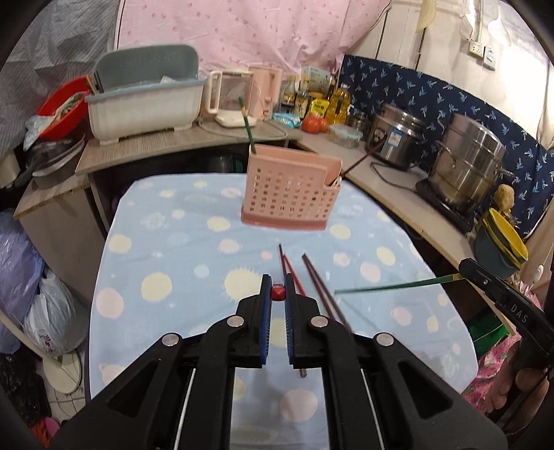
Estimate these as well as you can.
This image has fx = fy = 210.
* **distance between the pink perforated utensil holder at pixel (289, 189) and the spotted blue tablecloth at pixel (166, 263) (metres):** 0.25
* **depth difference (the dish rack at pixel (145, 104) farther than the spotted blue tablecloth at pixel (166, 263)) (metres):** 0.16
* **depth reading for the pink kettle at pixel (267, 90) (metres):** 0.77
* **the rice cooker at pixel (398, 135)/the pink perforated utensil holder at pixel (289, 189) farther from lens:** rice cooker
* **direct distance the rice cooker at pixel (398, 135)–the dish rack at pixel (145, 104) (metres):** 0.95
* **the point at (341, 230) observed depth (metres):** 0.47
